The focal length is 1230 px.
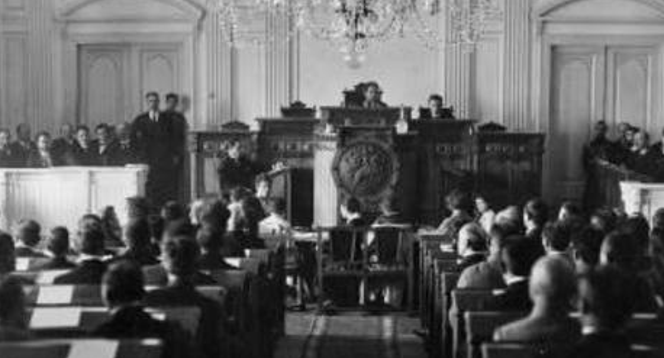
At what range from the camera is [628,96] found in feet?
55.3

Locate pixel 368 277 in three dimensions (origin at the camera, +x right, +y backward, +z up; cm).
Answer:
(31, -1046, -84)

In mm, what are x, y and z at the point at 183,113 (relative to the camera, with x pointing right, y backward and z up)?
(-2013, -16702, 884)

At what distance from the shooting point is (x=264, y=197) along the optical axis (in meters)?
12.1

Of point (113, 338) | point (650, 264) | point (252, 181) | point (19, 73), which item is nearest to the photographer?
point (113, 338)

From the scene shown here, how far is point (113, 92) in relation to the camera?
56.1 feet

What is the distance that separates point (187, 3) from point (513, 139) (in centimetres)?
495

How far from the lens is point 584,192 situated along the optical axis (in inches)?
635

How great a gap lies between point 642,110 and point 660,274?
1193cm

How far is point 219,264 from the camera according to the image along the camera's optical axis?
24.3 feet

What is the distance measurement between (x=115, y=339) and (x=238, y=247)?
12.5 feet

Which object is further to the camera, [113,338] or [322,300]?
[322,300]

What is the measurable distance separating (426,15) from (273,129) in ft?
10.7

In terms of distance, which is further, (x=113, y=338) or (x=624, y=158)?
(x=624, y=158)

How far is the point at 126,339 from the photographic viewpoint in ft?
15.6

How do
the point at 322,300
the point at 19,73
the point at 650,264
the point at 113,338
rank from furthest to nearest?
1. the point at 19,73
2. the point at 322,300
3. the point at 650,264
4. the point at 113,338

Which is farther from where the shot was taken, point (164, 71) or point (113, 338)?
point (164, 71)

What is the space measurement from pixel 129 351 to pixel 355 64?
12.3 meters

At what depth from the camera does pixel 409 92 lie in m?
16.8

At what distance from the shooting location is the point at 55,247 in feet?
23.3

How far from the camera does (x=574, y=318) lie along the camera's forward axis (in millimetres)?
5264

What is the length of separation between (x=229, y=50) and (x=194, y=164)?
7.75ft

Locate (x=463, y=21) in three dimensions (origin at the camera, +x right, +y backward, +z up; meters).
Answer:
(1.72, -16.10, 2.07)
